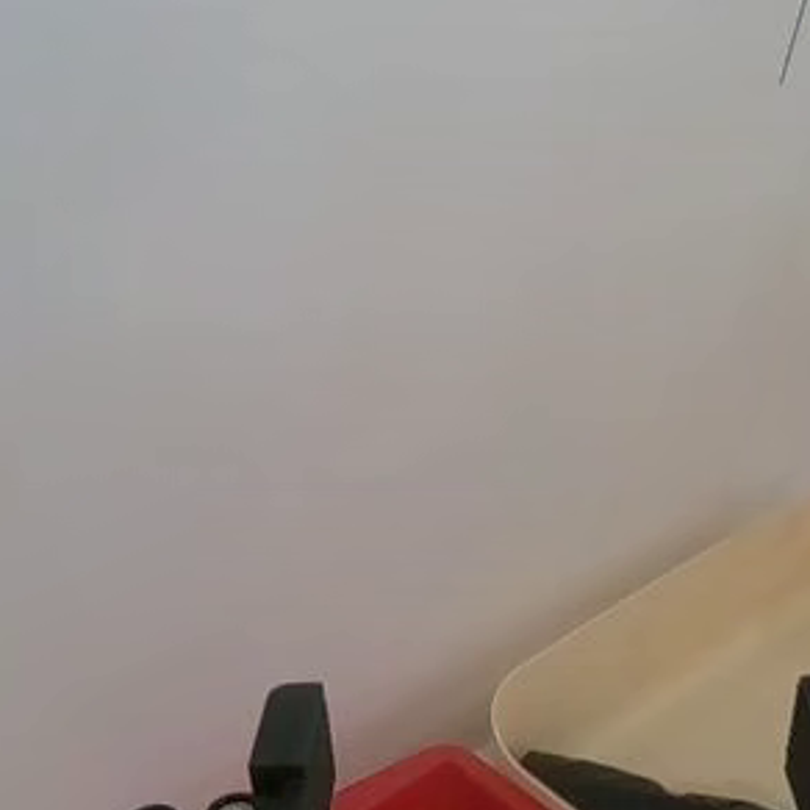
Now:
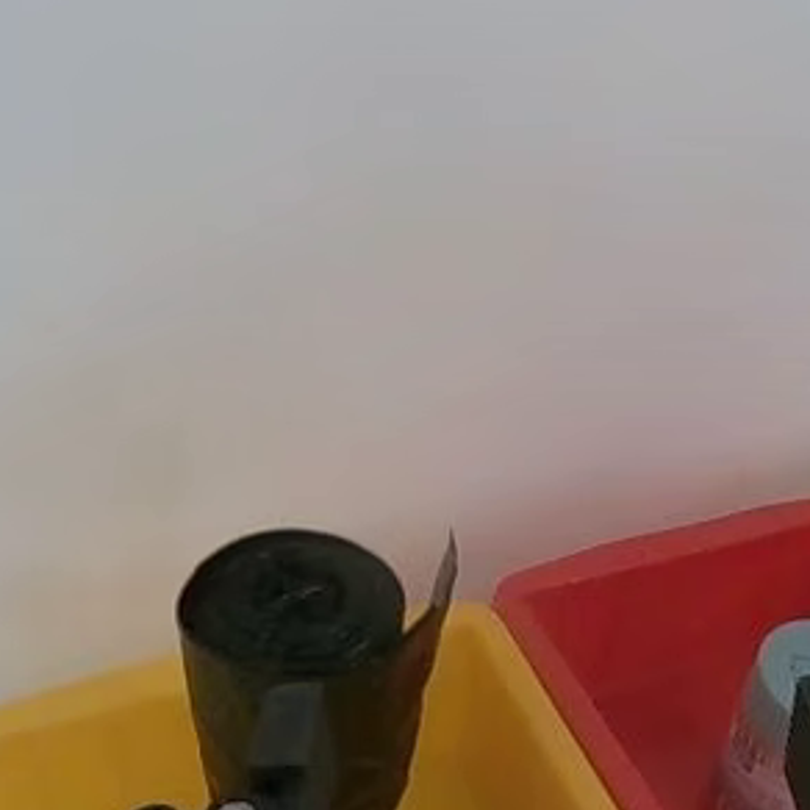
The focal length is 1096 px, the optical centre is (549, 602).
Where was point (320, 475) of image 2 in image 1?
out of view
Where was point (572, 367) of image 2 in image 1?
[87, 722]
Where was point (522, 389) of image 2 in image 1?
[34, 762]
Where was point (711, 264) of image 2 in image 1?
[213, 583]
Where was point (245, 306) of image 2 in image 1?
out of view
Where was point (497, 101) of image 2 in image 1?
out of view
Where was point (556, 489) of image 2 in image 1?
out of view
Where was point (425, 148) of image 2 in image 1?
out of view
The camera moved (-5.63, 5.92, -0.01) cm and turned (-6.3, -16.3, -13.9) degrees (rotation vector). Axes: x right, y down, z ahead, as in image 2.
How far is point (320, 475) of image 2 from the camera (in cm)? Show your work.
In image 1: out of view, so can't triangulate
Depth: about 37.9 cm
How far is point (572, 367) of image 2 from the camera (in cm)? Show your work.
In image 1: (87, 722)
Lens distortion: small
With the camera's turn undone = (87, 722) rotated by (6.3, 16.3, 13.9) degrees = (421, 527)
Parallax in y = 527 - 367 = 160 px
Pixels from centre = 527 - 602 = -75 px
Depth = (focal length * move down - pixels from centre * move ahead) / parallax = (1096 * 5.92 - (-75) * (-0.01)) / 160 = (6488.32 - 0.75) / 160 = 6487.57 / 160 = 40.5 cm
